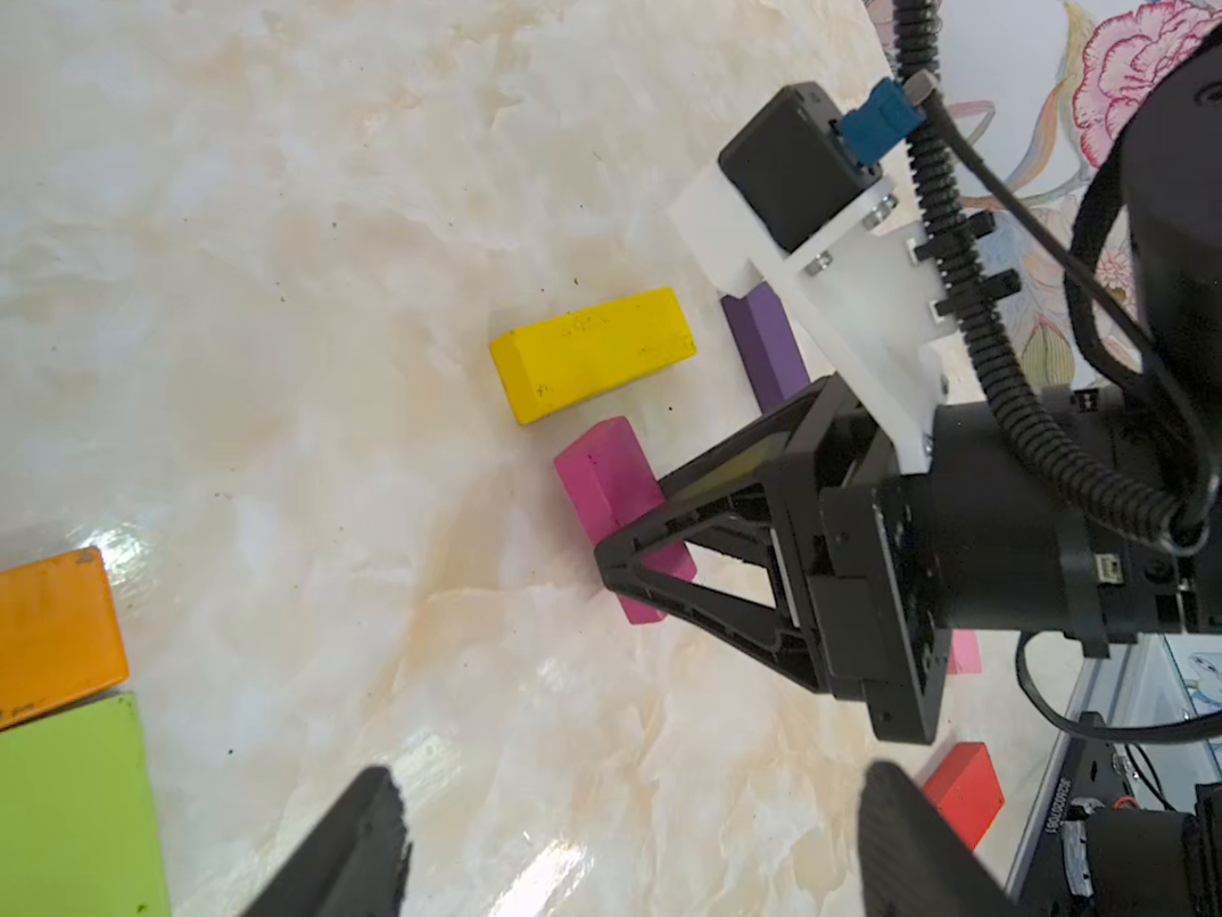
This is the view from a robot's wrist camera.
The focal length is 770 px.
Query: the yellow bar at (581,354) broader than 1.5 centimeters
(yes/no)
Result: Yes.
Query: Please report the distance between the lens and the purple block at (756,354).
Result: Close to 36 centimeters.
Query: The magenta block at (604,472) to the purple block at (756,354), how far?
Result: Around 14 centimeters.
